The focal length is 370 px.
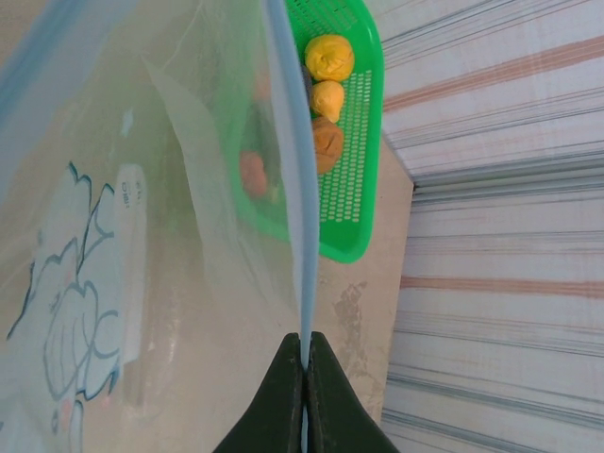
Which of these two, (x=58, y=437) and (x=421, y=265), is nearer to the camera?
(x=58, y=437)

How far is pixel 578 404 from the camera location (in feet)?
2.020

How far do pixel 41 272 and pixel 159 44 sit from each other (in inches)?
9.63

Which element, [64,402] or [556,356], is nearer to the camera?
[64,402]

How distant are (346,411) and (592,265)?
838 mm

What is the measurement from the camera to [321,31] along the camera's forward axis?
0.556 meters

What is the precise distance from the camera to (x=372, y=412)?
68.1 cm

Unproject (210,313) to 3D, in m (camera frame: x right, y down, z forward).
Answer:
(-0.095, 0.098, 0.401)

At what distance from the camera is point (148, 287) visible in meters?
0.347

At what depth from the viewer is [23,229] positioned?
26.7cm

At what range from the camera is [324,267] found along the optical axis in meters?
0.591

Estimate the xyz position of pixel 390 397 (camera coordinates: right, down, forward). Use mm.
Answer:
(198, 374, 787)

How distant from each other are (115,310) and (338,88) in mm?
415

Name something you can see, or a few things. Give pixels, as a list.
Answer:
- zipper (300, 236)

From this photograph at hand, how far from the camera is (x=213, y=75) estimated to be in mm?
403

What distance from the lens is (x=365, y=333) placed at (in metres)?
0.679

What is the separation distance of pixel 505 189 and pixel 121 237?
824 mm

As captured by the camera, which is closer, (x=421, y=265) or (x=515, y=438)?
(x=515, y=438)
